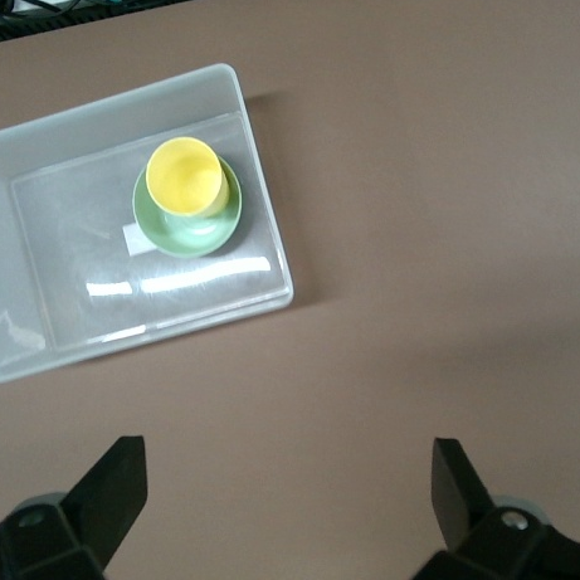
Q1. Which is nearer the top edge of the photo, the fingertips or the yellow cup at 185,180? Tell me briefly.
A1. The yellow cup at 185,180 is closer to the top edge than the fingertips.

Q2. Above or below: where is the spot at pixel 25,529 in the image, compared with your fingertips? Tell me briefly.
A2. In the image, the spot at pixel 25,529 is below the fingertips.

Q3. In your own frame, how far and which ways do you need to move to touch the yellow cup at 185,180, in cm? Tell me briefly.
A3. The fingertips need to go 13.2cm to the left, 14.0cm up and 36.4cm forward.

